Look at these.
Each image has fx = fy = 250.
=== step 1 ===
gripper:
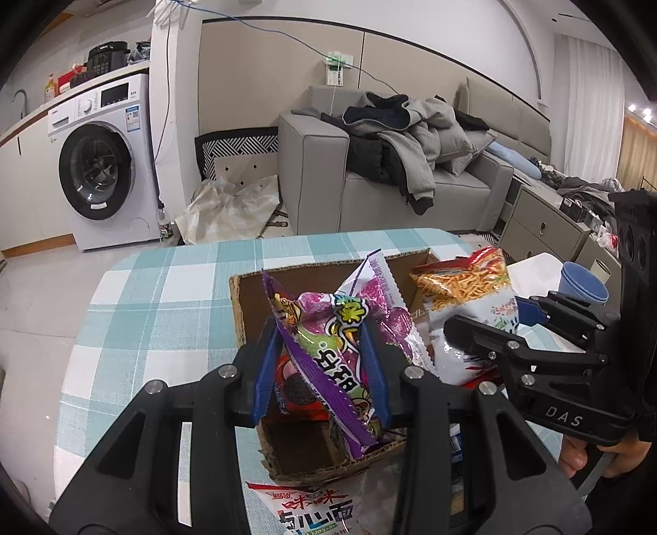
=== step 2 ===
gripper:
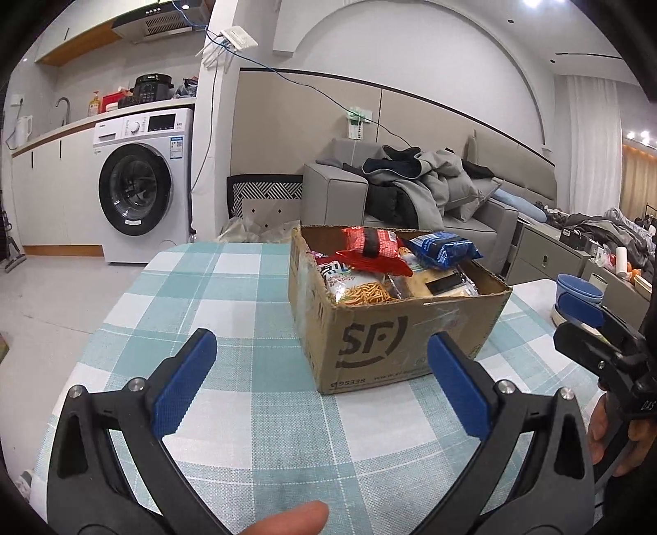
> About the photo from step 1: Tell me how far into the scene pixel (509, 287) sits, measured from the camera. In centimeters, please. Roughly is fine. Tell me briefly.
Somewhere near 13cm.
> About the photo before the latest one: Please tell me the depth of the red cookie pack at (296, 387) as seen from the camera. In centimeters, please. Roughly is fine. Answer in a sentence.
The camera is 18cm from the red cookie pack at (296, 387).
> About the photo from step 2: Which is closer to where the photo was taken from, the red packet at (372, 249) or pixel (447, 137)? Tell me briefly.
The red packet at (372, 249), it seems.
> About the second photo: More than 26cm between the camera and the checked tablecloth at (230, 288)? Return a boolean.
True
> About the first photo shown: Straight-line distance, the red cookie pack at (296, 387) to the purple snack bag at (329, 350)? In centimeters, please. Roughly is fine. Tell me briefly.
Just about 9cm.
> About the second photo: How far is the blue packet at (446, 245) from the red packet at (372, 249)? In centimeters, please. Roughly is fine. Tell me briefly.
Estimated: 8cm.
